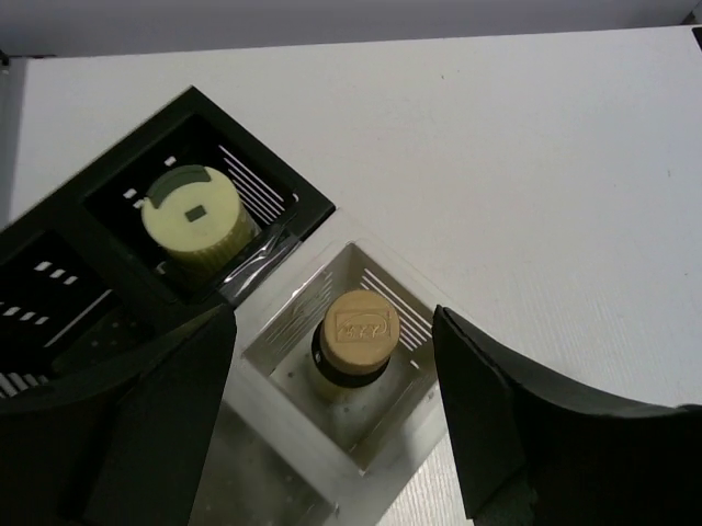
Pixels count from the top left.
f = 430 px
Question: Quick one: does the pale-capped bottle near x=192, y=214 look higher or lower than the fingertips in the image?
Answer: Higher.

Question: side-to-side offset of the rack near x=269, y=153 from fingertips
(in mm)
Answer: Left: 37 millimetres.

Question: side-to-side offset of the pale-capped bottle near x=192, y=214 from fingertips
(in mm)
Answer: Left: 71 millimetres.

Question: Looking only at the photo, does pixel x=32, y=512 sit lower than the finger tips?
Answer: Yes.

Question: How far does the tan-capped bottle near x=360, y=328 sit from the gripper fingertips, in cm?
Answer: 1.0 centimetres.

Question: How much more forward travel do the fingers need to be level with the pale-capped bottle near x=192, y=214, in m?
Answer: 0.069 metres.

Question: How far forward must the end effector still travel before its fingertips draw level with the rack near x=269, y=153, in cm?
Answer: 10.7 centimetres.

